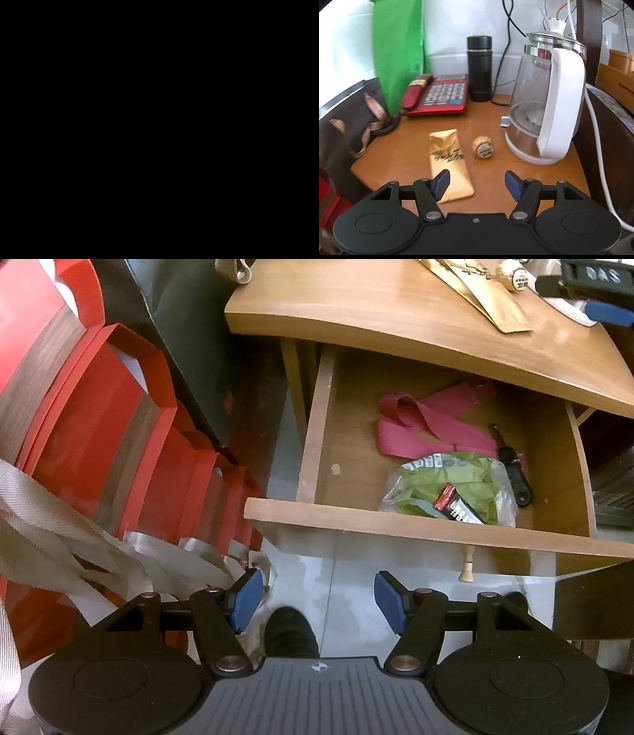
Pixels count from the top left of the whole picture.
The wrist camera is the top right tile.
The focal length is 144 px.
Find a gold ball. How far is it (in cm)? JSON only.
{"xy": [483, 147], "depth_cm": 22.2}
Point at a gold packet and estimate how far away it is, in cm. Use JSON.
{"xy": [449, 162], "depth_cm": 22.2}
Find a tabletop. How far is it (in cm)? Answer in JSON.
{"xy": [407, 153], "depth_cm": 26.8}
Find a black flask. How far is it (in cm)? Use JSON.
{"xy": [479, 68], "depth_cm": 38.3}
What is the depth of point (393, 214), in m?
0.049
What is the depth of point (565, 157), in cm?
24.5
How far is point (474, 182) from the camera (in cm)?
21.2
